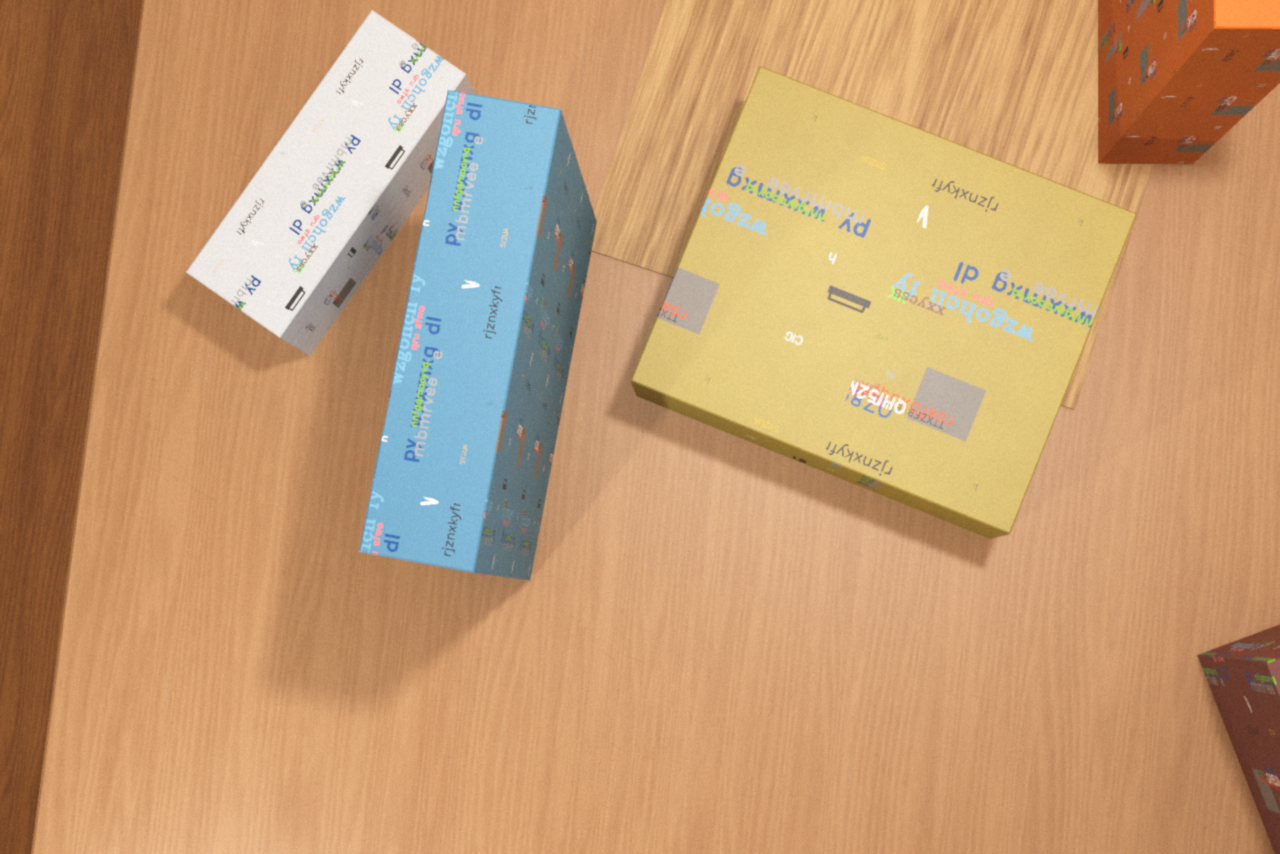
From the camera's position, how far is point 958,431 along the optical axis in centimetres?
115.1

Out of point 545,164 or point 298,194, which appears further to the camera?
point 298,194

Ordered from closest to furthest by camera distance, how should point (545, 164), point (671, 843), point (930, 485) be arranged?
point (545, 164) < point (930, 485) < point (671, 843)

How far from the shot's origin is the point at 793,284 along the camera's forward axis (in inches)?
45.71

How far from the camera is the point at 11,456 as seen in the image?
2.114 m

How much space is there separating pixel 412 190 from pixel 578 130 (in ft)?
0.346

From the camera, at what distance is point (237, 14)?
127.5cm

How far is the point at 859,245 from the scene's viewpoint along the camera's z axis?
1161 millimetres

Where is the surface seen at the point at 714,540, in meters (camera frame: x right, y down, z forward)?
(0.042, 0.065, 1.240)

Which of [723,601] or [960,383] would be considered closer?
[960,383]

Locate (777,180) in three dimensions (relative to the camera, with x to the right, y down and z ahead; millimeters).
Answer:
(74, -132, 1166)

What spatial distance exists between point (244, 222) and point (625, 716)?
347mm

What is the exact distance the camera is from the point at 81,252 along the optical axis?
212.8cm

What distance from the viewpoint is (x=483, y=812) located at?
1232 mm

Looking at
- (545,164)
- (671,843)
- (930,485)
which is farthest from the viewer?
(671,843)

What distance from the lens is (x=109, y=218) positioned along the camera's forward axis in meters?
2.130

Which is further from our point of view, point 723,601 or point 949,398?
point 723,601

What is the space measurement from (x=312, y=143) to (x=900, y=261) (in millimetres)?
322

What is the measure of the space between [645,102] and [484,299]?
0.332m

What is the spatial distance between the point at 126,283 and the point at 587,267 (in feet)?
0.882

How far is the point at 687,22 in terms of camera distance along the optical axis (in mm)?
1262

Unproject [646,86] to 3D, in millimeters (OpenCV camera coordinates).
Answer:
(4, -197, 1260)

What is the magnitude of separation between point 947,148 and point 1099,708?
0.327 m
